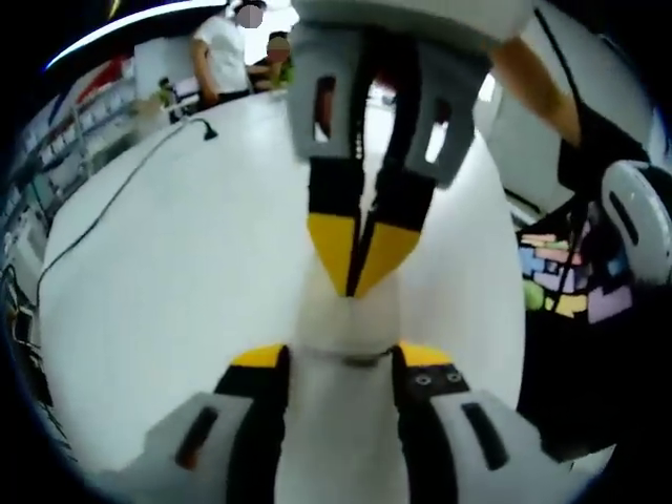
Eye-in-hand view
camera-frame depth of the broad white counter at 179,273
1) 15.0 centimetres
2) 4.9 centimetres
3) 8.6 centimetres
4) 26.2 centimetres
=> 1
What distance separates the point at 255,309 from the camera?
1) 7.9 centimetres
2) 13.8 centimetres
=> 2
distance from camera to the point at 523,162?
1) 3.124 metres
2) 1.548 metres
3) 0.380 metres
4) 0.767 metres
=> 2
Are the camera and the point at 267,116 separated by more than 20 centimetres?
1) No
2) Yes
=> 2
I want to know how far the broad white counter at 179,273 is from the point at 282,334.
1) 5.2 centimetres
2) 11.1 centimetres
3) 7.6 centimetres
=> 2
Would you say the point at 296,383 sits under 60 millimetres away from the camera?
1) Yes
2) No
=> 2
